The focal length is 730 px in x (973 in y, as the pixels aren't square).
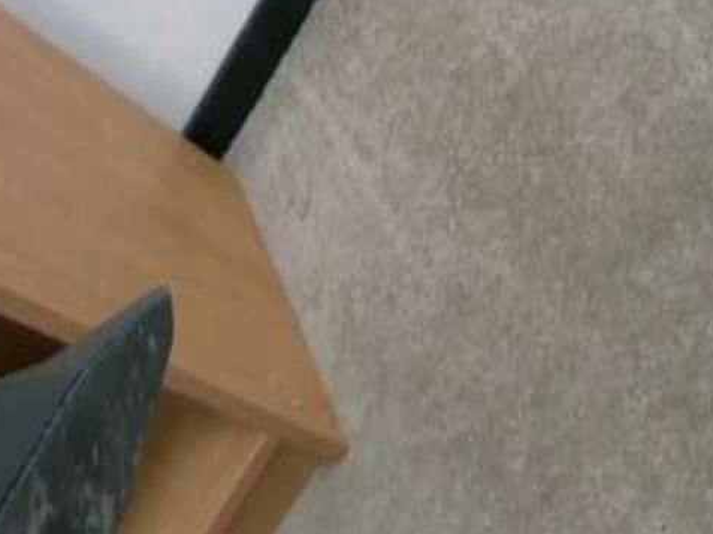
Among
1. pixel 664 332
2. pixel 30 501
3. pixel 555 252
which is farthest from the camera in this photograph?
pixel 555 252

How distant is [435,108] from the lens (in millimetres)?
607

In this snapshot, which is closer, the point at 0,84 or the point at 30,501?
the point at 30,501

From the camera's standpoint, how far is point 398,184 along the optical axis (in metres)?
0.612

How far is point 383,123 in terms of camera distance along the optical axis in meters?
0.649

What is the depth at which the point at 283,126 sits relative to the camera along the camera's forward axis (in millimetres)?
753

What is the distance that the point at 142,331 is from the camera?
0.114 metres

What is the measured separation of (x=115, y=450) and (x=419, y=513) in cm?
42.3

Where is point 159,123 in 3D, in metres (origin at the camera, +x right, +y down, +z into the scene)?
(-0.192, -0.107, 0.735)

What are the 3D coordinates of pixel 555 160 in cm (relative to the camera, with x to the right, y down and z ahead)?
(14.2, -5.7, 50.7)

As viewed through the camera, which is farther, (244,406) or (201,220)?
(201,220)

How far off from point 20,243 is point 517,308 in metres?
0.310

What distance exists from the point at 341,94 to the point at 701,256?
38.0 cm

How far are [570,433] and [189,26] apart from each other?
48.9cm

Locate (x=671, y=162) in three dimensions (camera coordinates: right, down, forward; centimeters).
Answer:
(20.0, -4.9, 44.4)

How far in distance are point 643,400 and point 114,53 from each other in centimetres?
54.4

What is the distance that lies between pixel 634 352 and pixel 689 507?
0.250ft

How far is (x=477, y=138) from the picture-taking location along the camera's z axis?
564mm

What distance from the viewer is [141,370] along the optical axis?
11.4 centimetres

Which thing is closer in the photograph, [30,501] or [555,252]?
[30,501]

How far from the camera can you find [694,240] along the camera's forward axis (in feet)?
1.375

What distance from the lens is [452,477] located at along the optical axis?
0.495 metres

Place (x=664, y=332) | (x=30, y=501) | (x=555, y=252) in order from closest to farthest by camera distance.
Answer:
1. (x=30, y=501)
2. (x=664, y=332)
3. (x=555, y=252)
